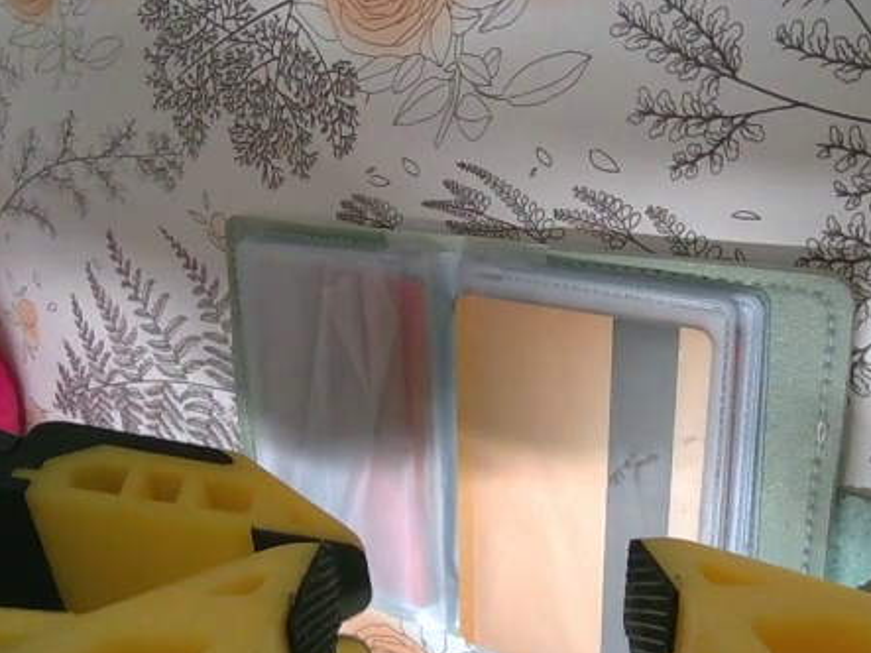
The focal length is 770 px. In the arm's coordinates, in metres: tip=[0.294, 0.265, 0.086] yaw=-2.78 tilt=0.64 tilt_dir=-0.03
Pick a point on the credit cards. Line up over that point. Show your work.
Credit cards: at (527, 461)
Going straight down, the gripper lands at: (685, 398)
Error right in the picture ≈ -0.035 m
Error up in the picture ≈ -0.021 m
Picture right, in the arm's axes = (cos(yaw), sin(yaw)) = (cos(-2.78), sin(-2.78)) = (-0.935, -0.354)
Picture up, in the arm's axes = (-sin(yaw), cos(yaw)) = (0.354, -0.935)
Move = error right · picture right + error up · picture up = -0.035 · (-0.935, -0.354) + (-0.021) · (0.354, -0.935) = (0.025, 0.032) m
Target = tip + move = (0.294, 0.265) + (0.025, 0.032) = (0.319, 0.297) m
Length of the move = √(0.025² + 0.032²) = 0.041 m
Lined up to begin with (within 0.02 m)? 0.041 ≥ 0.02, so no
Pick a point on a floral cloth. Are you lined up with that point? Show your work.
Floral cloth: at (724, 48)
Going straight down, the gripper lands at: (685, 398)
Error right in the picture ≈ 0.005 m
Error up in the picture ≈ 0.066 m
Picture right, in the arm's axes = (cos(yaw), sin(yaw)) = (cos(-2.78), sin(-2.78)) = (-0.935, -0.354)
Picture up, in the arm's axes = (-sin(yaw), cos(yaw)) = (0.354, -0.935)
Move = error right · picture right + error up · picture up = 0.005 · (-0.935, -0.354) + 0.066 · (0.354, -0.935) = (0.019, -0.063) m
Target = tip + move = (0.294, 0.265) + (0.019, -0.063) = (0.313, 0.202) m
Length of the move = √(0.019² + (-0.063)²) = 0.066 m
Lined up (within 0.02 m)? 0.066 ≥ 0.02, so no
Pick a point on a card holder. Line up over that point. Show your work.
Card holder: at (803, 382)
Going straight down, the gripper lands at: (685, 398)
Error right in the picture ≈ 0.021 m
Error up in the picture ≈ 0.007 m
Picture right, in the arm's axes = (cos(yaw), sin(yaw)) = (cos(-2.78), sin(-2.78)) = (-0.935, -0.354)
Picture up, in the arm's axes = (-sin(yaw), cos(yaw)) = (0.354, -0.935)
Move = error right · picture right + error up · picture up = 0.021 · (-0.935, -0.354) + 0.007 · (0.354, -0.935) = (-0.017, -0.014) m
Target = tip + move = (0.294, 0.265) + (-0.017, -0.014) = (0.277, 0.251) m
Length of the move = √((-0.017)² + (-0.014)²) = 0.022 m
Lined up to begin with (within 0.02 m)? 0.022 ≥ 0.02, so no
